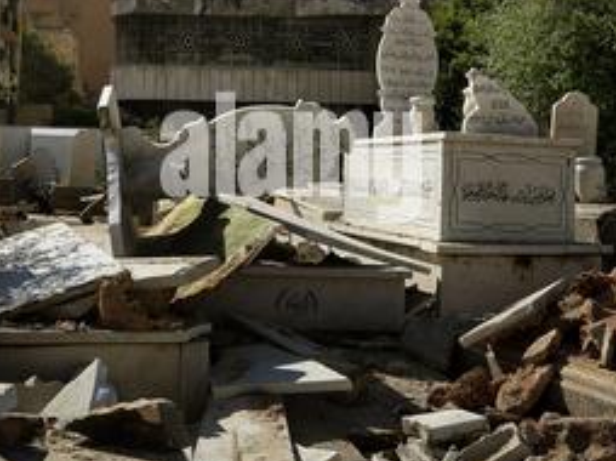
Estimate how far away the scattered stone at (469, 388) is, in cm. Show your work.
Opposite edges: (436, 391), (495, 391)
True size ≈ 36.3 cm
Size in pixels = 495 - 436 = 59 px
Focal length ≈ 820 px
Depth = focal length × true size / size in pixels = 820 × 36.3 / 59 = 504.5 cm
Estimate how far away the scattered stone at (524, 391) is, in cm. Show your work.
Opposite edges: (548, 363), (508, 418)
True size ≈ 39.9 cm
Size in pixels = √((548 - 508)² + (418 - 363)²) = 68 px
Depth = focal length × true size / size in pixels = 820 × 39.9 / 68 = 481.1 cm
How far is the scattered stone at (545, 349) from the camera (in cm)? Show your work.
Opposite edges: (522, 364), (563, 334)
True size ≈ 31.2 cm
Size in pixels = √((563 - 522)² + (364 - 334)²) = 51 px
Depth = focal length × true size / size in pixels = 820 × 31.2 / 51 = 501.6 cm
